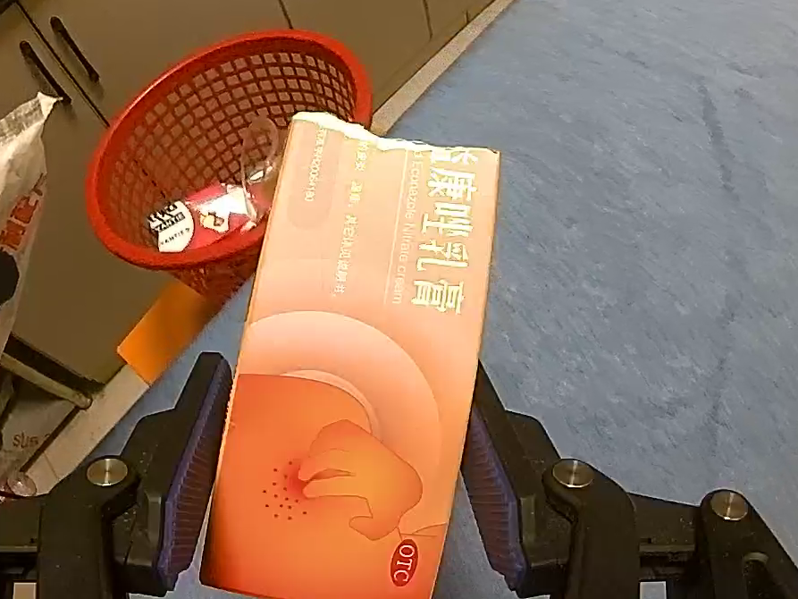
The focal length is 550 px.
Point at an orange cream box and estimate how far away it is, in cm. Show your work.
Location: (362, 366)
Edges: (240, 345), (473, 394)
Apparent size = sqrt((473 - 240)^2 + (394 - 345)^2) = 238 px
Actual size ≈ 4.5 cm
Depth = focal length * actual size / apparent size = 550 * 4.5 / 238 = 10.4 cm
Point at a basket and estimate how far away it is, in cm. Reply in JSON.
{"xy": [219, 108], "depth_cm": 44.5}
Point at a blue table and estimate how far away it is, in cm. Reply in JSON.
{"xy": [747, 233], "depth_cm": 22.3}
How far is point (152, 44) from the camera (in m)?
0.821
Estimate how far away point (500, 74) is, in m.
0.322
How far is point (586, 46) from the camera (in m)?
0.319
